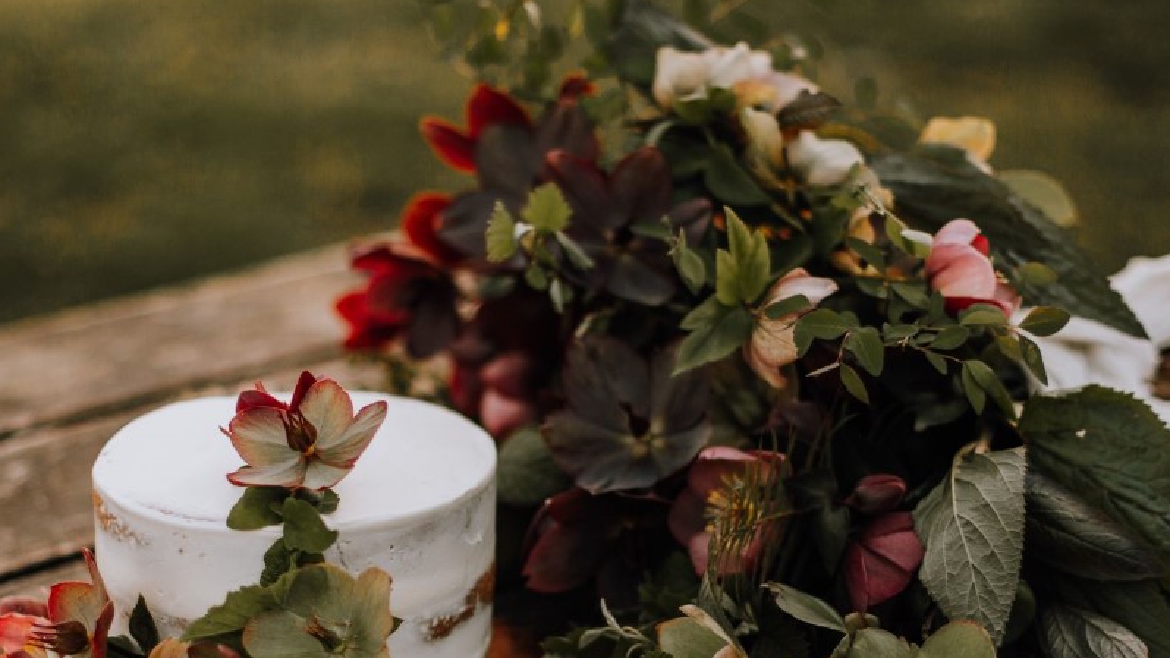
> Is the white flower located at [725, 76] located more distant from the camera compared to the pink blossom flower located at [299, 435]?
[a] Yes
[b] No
a
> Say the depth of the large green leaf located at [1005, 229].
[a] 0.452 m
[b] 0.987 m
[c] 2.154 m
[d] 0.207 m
b
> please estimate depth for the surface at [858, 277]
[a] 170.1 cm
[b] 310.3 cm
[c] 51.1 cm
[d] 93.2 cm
d
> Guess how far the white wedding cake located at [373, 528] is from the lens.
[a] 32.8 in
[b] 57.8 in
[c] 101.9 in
a
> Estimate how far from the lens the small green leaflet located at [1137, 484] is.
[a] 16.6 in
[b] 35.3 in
b
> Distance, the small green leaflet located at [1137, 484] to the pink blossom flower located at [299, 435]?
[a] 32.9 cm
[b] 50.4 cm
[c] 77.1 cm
a
